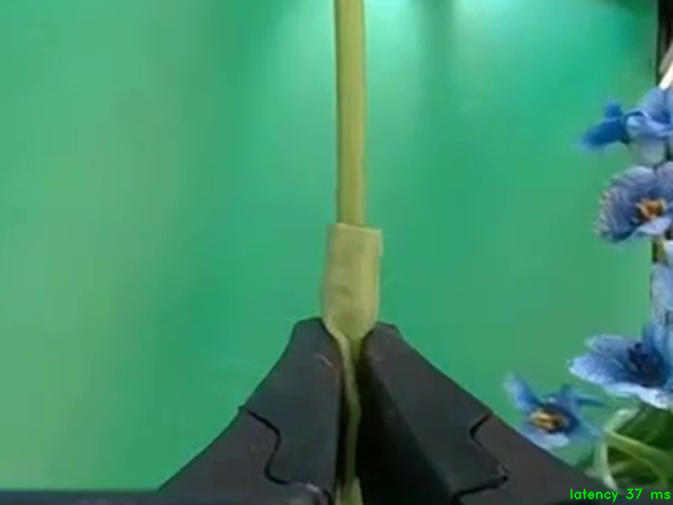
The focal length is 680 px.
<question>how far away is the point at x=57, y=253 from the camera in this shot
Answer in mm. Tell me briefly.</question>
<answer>Depth: 392mm.</answer>
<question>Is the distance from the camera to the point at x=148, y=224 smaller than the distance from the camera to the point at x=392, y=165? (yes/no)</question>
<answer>yes</answer>
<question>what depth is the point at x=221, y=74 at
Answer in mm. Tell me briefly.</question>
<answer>Maybe 467mm.</answer>
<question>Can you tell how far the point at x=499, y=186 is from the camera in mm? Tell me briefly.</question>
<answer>509mm or so.</answer>
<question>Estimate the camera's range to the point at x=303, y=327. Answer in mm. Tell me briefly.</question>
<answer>102mm, roughly.</answer>
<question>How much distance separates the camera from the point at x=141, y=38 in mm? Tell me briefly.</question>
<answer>Estimated at 456mm.</answer>
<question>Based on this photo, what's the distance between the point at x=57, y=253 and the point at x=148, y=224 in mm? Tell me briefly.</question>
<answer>Just about 57mm.</answer>
